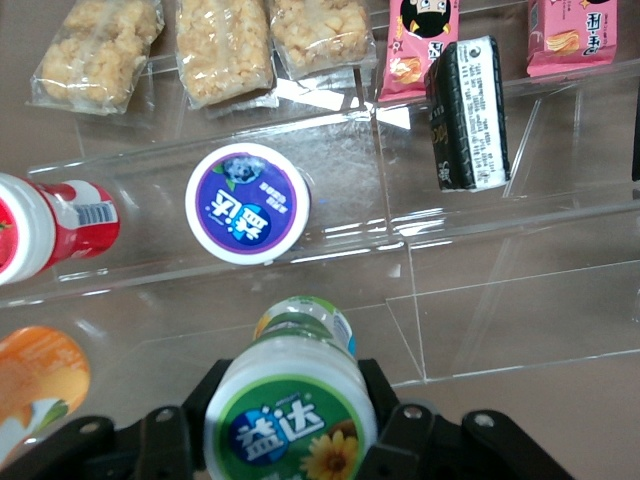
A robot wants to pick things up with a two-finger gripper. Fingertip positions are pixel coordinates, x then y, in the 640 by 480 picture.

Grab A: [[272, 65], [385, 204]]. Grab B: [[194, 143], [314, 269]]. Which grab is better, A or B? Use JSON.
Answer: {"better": "B", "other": "misses"}

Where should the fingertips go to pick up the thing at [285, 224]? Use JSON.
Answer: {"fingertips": [[252, 129], [265, 274]]}

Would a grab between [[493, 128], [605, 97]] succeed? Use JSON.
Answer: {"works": false, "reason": "finger_hits_object"}

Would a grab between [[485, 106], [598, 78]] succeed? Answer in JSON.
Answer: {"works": false, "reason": "finger_hits_object"}

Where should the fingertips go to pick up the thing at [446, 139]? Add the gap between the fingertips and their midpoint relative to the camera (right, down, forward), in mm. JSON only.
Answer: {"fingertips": [[428, 52], [495, 192]], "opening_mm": 89, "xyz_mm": [79, -67, 219]}

